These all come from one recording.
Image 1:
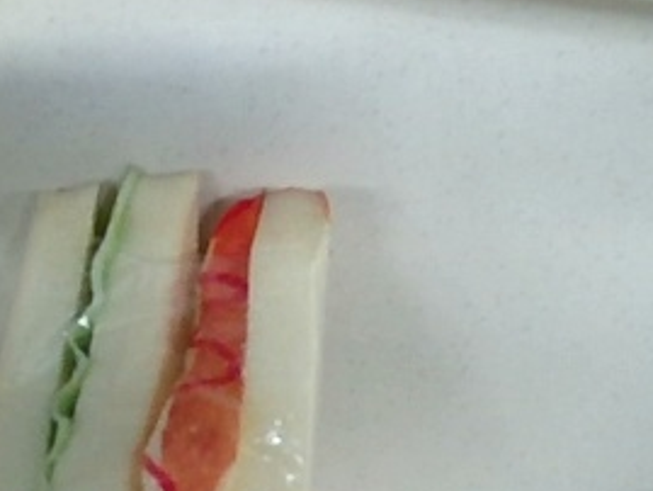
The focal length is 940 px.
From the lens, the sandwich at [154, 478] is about 0.116 m away.
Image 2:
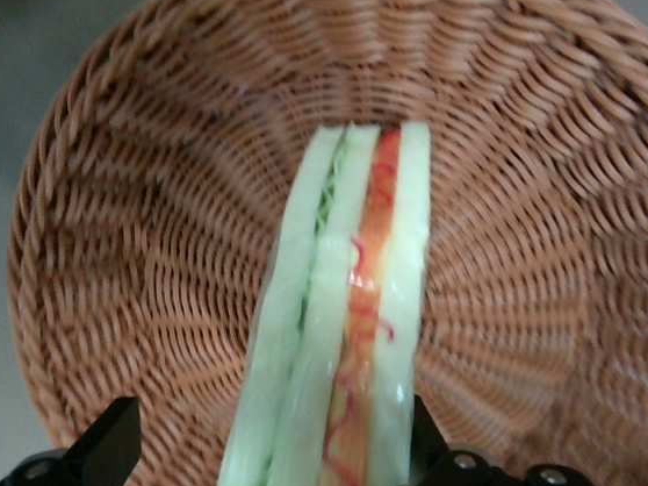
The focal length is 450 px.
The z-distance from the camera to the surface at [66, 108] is 0.171 m.
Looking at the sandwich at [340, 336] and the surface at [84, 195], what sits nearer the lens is the sandwich at [340, 336].
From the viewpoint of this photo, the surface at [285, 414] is 0.130 m away.
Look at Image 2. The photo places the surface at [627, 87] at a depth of 0.147 m.
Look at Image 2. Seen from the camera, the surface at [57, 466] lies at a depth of 0.109 m.
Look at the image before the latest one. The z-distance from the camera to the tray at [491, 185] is 0.178 m.
